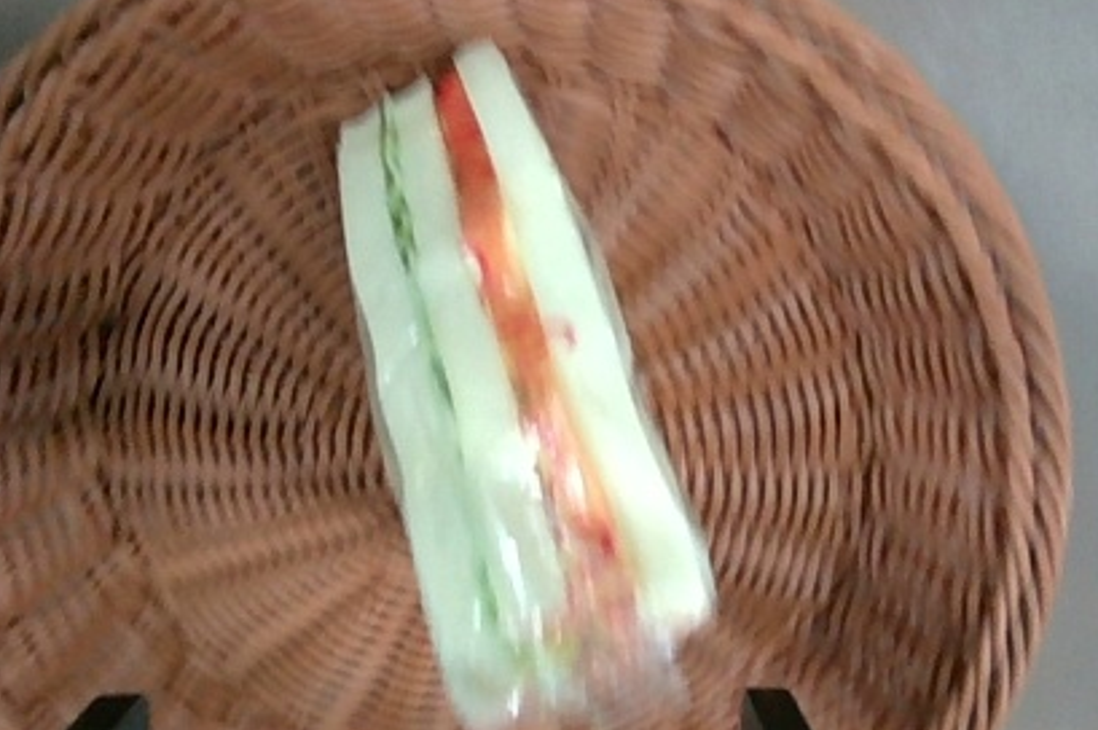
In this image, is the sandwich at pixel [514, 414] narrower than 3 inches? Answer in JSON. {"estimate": true}
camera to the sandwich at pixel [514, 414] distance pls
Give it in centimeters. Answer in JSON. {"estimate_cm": 19.2}
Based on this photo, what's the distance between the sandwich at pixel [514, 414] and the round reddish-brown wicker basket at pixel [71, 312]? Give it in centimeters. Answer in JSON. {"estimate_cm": 15.3}
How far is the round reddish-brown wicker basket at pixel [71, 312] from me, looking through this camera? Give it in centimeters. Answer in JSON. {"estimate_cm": 27.8}
